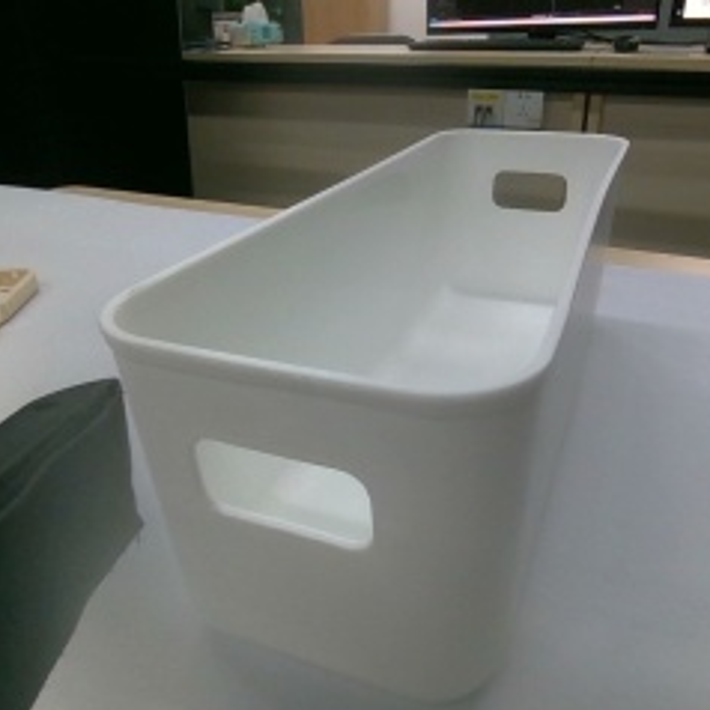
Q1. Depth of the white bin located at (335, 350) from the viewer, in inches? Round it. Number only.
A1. 10

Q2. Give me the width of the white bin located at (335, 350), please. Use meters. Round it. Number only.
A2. 0.09

